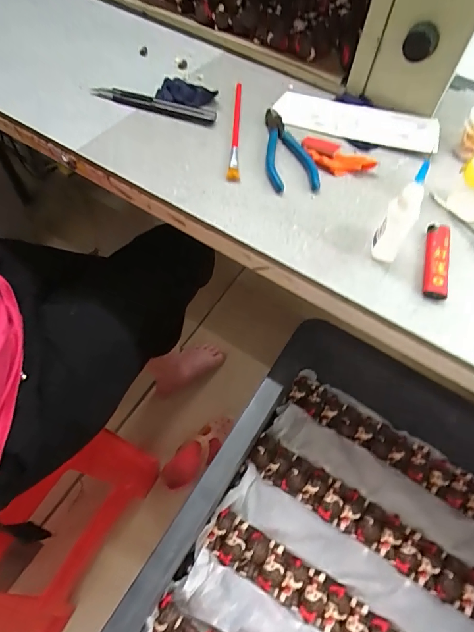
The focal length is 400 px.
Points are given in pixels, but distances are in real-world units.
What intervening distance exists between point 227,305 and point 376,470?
0.79m

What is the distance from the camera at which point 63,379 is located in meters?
0.44

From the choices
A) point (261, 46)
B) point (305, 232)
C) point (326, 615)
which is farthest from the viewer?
point (261, 46)

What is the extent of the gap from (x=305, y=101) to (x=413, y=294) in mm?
262

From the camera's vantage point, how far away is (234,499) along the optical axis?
0.42 metres

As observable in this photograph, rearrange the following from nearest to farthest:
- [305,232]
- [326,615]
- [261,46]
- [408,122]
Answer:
1. [305,232]
2. [326,615]
3. [408,122]
4. [261,46]

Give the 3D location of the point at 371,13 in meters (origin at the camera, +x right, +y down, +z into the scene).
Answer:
(0.119, -0.268, 0.351)

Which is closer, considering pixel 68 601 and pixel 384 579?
pixel 384 579

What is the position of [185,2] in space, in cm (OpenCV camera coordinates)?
(-6.8, -41.1, 52.1)

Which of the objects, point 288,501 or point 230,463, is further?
point 288,501

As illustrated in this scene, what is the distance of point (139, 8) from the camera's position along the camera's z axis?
0.54 metres

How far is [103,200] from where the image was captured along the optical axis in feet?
4.10

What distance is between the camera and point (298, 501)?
1.432 feet

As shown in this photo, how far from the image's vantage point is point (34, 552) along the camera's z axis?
0.84 m

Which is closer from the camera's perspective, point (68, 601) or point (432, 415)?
point (432, 415)

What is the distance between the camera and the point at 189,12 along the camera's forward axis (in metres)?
0.52

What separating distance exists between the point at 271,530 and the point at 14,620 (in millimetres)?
498

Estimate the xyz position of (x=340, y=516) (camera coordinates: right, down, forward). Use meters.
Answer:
(0.113, 0.218, 0.431)

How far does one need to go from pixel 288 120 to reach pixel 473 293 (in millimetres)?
263

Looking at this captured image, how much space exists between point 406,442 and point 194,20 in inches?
23.01

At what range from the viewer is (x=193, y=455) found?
901mm

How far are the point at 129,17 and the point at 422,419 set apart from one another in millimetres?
647

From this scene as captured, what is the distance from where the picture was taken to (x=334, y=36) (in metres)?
0.48
